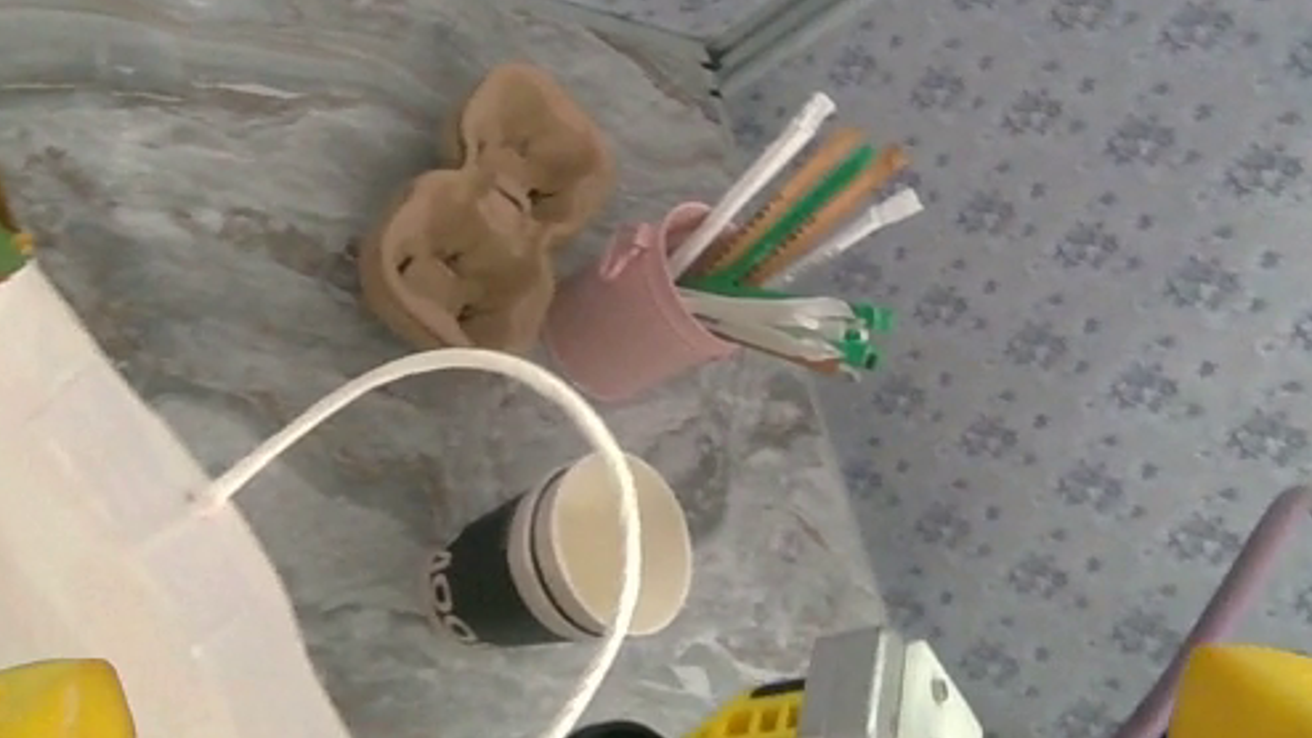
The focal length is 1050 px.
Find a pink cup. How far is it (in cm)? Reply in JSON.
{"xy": [625, 333], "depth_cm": 64.1}
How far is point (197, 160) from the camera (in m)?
0.553
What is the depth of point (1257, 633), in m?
0.717
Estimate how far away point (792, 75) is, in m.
0.983
